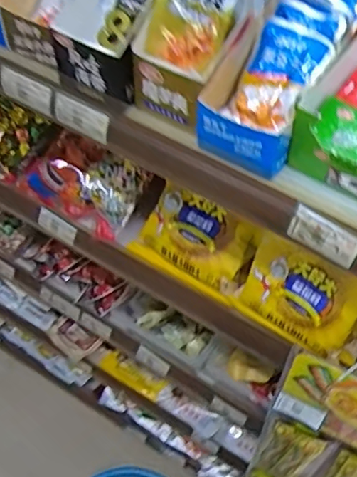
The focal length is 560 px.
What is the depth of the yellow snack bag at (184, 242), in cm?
66.1
